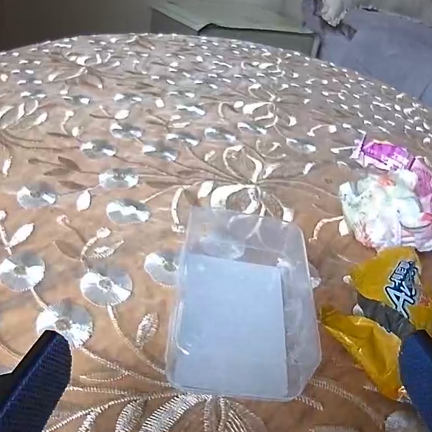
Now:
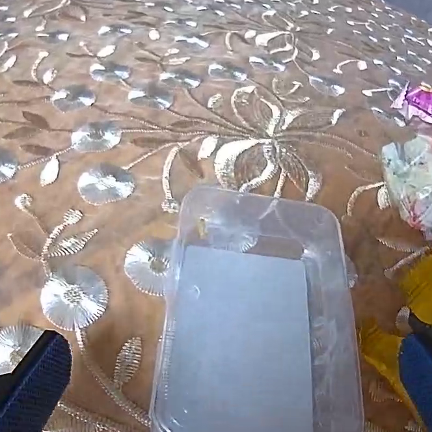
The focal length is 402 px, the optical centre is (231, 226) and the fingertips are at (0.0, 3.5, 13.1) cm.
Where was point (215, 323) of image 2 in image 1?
[213, 307]
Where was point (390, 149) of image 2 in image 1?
[345, 187]
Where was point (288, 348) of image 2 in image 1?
[268, 326]
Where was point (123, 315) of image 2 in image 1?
[143, 299]
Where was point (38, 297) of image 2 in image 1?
[78, 284]
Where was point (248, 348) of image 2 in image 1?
[238, 324]
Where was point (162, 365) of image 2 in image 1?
[173, 333]
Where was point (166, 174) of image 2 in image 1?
[174, 207]
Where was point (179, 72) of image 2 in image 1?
[182, 134]
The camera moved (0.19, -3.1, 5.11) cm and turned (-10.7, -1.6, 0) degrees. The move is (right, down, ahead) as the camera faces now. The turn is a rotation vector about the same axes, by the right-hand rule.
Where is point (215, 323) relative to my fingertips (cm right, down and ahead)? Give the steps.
Same point in image 1: (213, 307)
Lens distortion: small
Corrected for the turn = (213, 307) rotated by (10.7, 1.6, 0) degrees = (225, 231)
Parallax in y = 231 − 323 = -92 px
Pixels from centre = 231 − 226 = 5 px
Depth = (focal length × move down − pixels from centre × move ahead) ÷ parallax = (402 × (-3.1) − 5 × 5.11) ÷ (-92) = (-1246.2 − 25.55) ÷ (-92) = -1271.75 ÷ (-92) = 13.8 cm
Right of the camera = (x − centre x) × depth ÷ focal length = (215 − 231) × 13.8 ÷ 402 = -0.5 cm
Down from the camera = (y − centre y) × depth ÷ focal length = (323 − 226) × 13.8 ÷ 402 = 3.3 cm
From the fingertips = (right, down, depth) − fingertips = (-0.5, 3.3, 13.8) − (0.0, 3.5, 13.1) = (-0.5, -0.2, 0.7) cm
Would the fingertips close on that exact spot? maybe
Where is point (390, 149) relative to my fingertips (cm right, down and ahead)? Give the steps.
Same point in image 1: (345, 187)
Lens distortion: too large to triangulate
Estimated depth ≈ 17.6 cm
Right of the camera ≈ 7.4 cm
Down from the camera ≈ -3.6 cm
From the fingertips = (right, down, depth) − fingertips = (7.4, -3.6, 17.6) − (0.0, 3.5, 13.1) = (7.4, -7.1, 4.5) cm
Would the fingertips close on that exact spot? no
